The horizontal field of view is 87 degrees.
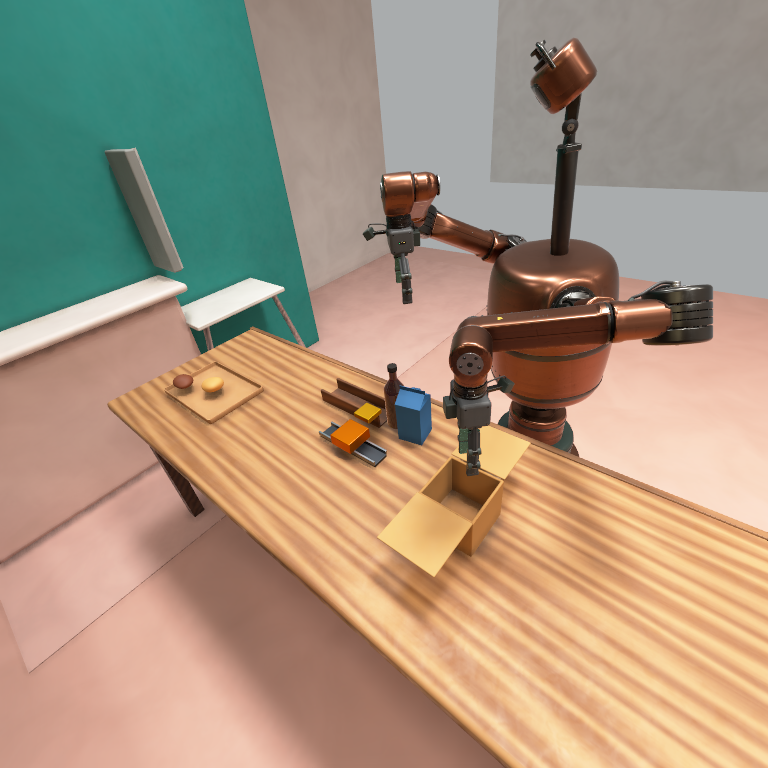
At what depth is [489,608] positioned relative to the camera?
3.037 feet

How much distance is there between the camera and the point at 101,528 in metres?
2.19

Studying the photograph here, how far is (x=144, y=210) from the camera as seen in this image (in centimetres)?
209.5

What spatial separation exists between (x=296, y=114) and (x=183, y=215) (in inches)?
80.72

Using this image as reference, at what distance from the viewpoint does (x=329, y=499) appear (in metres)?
1.22

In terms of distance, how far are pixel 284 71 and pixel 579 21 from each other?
554.0cm

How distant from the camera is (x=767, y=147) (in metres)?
5.68

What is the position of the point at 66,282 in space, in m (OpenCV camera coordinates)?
(-1.642, -0.525, 2.098)

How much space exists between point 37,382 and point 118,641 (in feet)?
4.05

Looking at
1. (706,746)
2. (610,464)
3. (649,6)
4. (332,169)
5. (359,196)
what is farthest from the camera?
(649,6)

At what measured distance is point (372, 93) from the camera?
436.9cm

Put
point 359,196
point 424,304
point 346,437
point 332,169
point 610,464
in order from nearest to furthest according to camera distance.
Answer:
point 346,437 < point 610,464 < point 424,304 < point 332,169 < point 359,196

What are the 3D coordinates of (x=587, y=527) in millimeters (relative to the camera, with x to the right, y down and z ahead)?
(533, 376, 1064)

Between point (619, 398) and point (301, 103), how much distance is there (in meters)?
3.73

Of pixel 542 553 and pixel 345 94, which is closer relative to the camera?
pixel 542 553

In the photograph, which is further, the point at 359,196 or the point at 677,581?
the point at 359,196

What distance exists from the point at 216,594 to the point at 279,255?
2.25 metres

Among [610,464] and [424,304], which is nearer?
[610,464]

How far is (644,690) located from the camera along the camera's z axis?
2.552 ft

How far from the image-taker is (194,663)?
1609mm

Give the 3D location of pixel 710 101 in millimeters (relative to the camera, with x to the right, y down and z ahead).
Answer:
(4676, -4046, 5812)

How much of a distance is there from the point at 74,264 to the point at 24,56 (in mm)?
867

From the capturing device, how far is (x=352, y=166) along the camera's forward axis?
4472 millimetres
